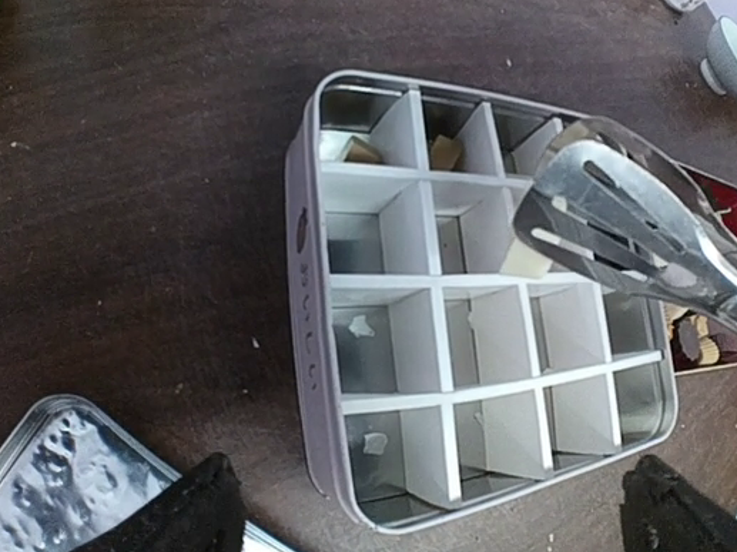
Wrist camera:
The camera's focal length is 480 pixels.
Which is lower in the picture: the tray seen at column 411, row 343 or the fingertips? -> In the picture, the fingertips appear lower than the tray seen at column 411, row 343.
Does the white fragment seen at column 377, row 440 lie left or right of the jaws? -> Left, judging by the image.
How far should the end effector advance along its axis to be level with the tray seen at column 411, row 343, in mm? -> Estimated 99 mm.
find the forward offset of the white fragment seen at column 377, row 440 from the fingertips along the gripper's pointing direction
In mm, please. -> Around 83 mm forward.
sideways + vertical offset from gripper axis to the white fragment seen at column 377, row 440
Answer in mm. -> It's 25 mm left and 78 mm down.
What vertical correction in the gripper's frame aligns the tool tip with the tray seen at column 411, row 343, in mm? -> You'd move 34 mm down.
